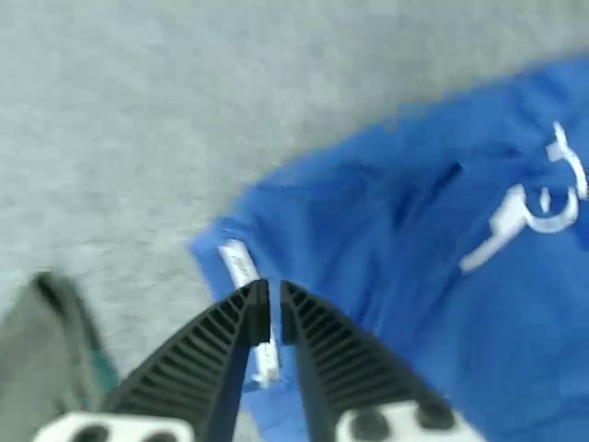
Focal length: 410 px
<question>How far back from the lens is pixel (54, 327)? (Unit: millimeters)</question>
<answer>Pixel (54, 327) sits about 230 millimetres away.</answer>
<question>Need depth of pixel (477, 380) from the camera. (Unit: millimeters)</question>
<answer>197 millimetres from the camera.</answer>
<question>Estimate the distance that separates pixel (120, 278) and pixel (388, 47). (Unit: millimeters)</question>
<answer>They're about 201 millimetres apart.</answer>
